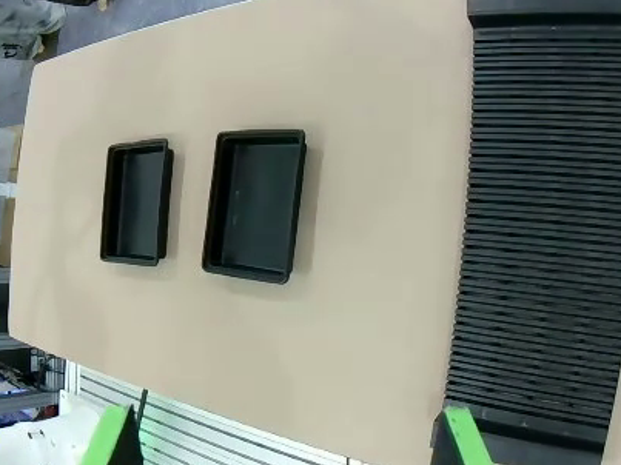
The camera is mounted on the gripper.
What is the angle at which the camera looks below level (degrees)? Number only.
59
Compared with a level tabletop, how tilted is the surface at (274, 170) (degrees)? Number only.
1
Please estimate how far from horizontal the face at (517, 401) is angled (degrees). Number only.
5
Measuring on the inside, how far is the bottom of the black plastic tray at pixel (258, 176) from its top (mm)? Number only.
30
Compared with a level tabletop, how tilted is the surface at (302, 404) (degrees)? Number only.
0
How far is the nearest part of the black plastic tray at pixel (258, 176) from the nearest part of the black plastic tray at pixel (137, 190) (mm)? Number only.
89
